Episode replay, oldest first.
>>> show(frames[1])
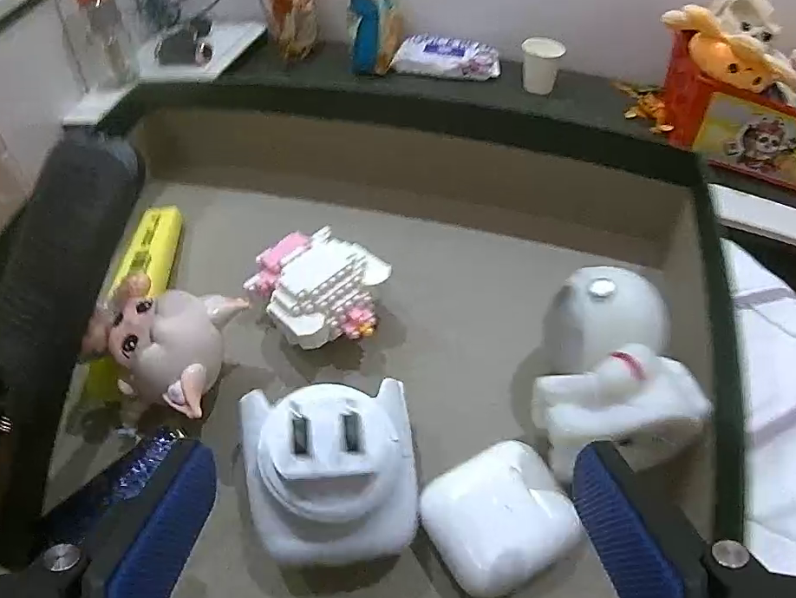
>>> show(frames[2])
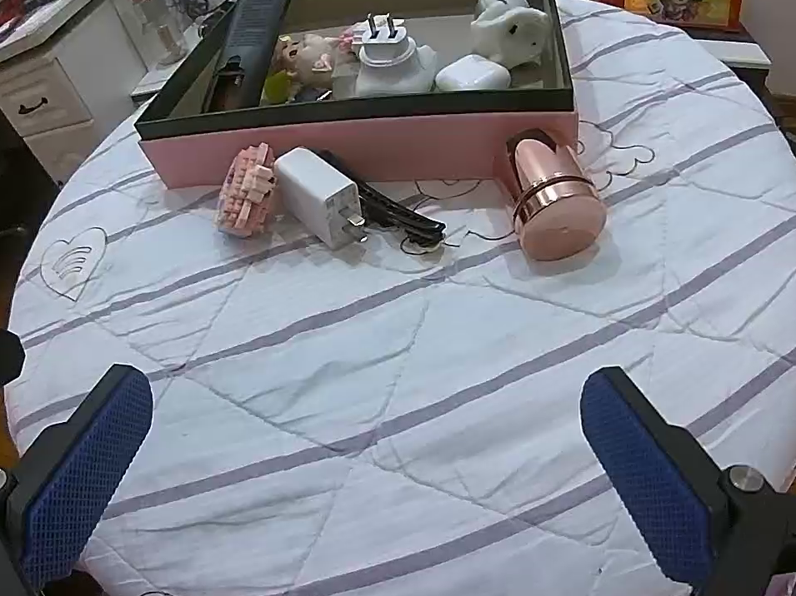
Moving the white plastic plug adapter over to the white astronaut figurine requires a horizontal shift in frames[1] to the right.
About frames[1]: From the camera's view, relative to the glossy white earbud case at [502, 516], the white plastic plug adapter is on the left.
